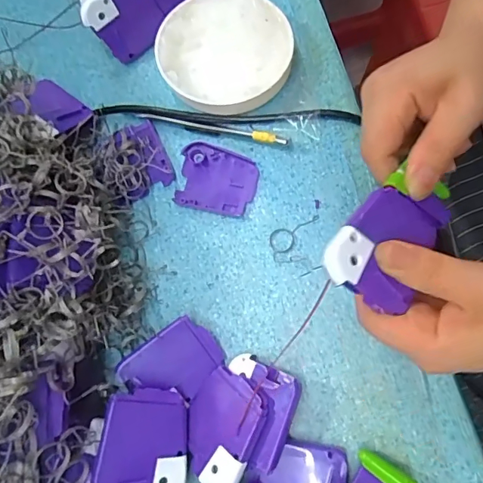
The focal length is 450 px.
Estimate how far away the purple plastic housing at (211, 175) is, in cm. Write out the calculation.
Opposite edges: (181, 171), (257, 188)
Real size ≈ 6.0 cm
Size in the image = √((257 - 181)² + (188 - 171)²) = 78 px
Depth = focal length × real size / size in the image = 450 × 6.0 / 78 = 34.6 cm
